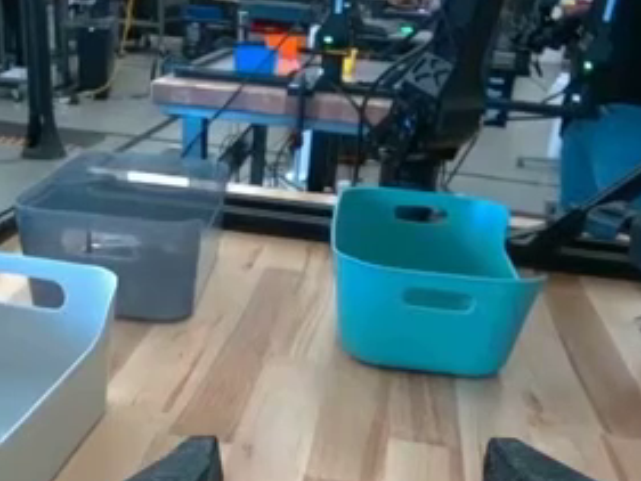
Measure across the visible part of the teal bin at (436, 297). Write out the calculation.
Real span ≈ 12.7 cm
Edge pixels: (339, 272), (536, 294)
Span in the image = √((536 - 339)² + (294 - 272)²) = 198 px
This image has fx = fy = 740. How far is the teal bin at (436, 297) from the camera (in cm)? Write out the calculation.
Distance = focal length · real span / span in the image = 740 · 12.7 / 198 = 47.5 cm
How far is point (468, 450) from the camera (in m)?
0.44
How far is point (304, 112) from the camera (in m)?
1.73
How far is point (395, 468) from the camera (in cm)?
41.6
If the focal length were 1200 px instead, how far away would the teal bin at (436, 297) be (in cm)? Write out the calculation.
Distance = focal length · real span / span in the image = 1200 · 12.7 / 198 = 77.0 cm
